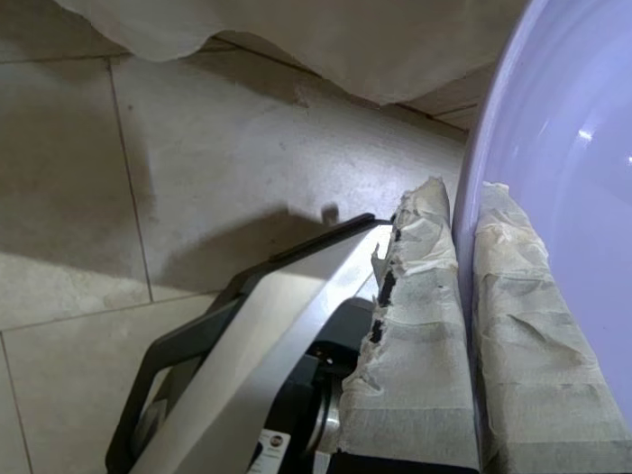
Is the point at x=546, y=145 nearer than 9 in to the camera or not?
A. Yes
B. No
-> A
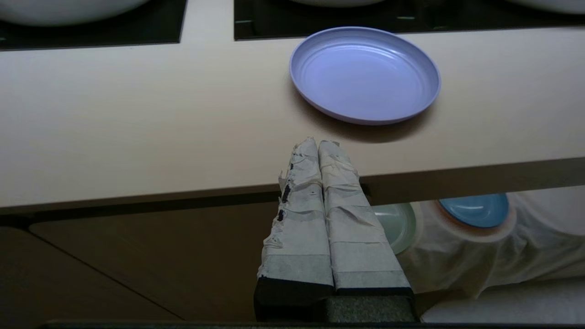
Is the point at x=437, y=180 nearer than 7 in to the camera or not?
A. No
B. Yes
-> A
